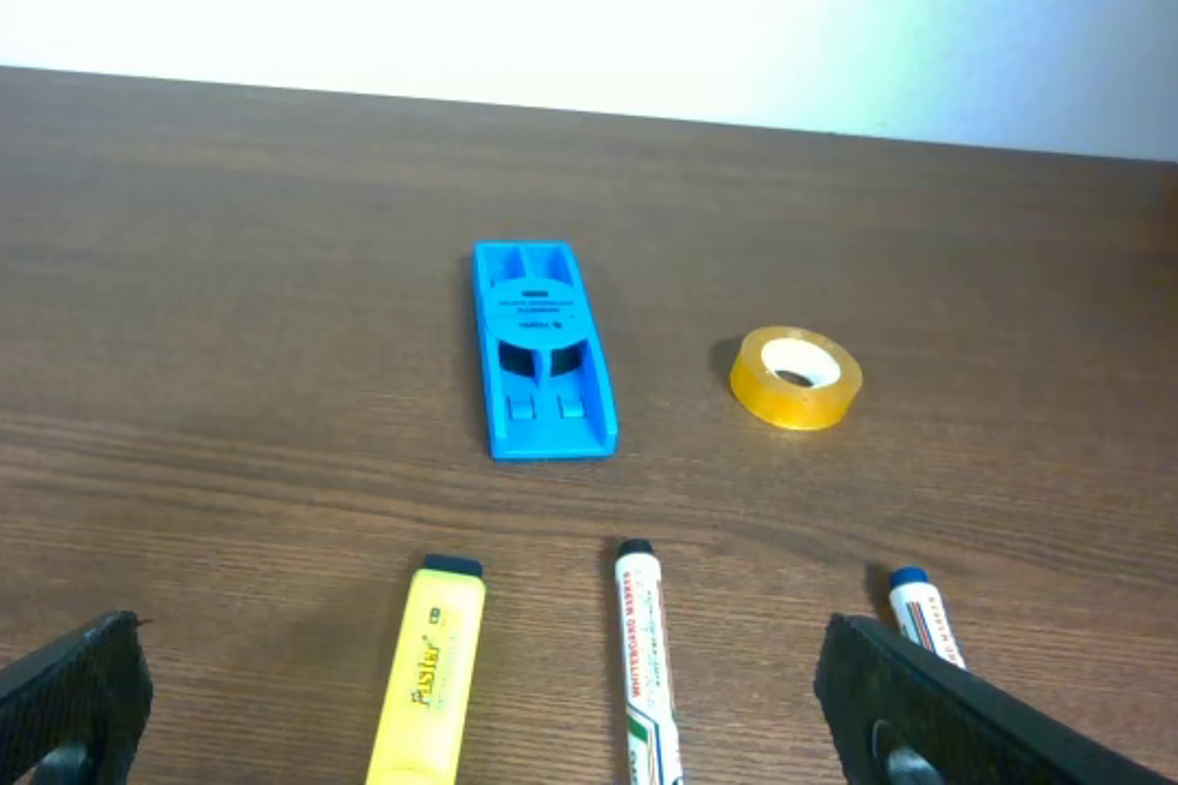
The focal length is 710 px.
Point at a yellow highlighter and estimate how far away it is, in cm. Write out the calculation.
Position in the image: (430, 677)
Opposite edges: (391, 667), (471, 681)
Apparent span = √((471 - 391)² + (681 - 667)²) = 81 px
True span ≈ 2.6 cm
Distance = focal length × true span / apparent span = 710 × 2.6 / 81 = 22.8 cm
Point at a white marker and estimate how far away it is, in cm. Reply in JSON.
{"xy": [642, 655], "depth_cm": 23.1}
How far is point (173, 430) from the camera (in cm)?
30.7
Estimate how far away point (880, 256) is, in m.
0.45
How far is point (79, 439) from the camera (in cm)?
30.2
